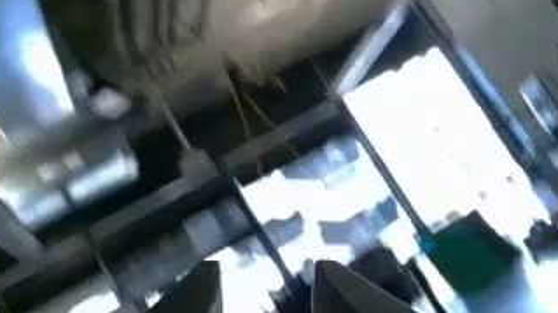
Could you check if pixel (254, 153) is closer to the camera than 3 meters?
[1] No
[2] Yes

1

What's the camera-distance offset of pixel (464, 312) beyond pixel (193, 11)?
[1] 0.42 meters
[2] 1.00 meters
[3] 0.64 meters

3

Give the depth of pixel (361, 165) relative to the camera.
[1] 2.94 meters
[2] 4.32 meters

2

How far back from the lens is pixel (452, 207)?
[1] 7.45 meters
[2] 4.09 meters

2

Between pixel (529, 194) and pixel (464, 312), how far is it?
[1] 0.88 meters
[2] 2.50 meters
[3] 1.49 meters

1

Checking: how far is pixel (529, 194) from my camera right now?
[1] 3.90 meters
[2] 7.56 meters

1

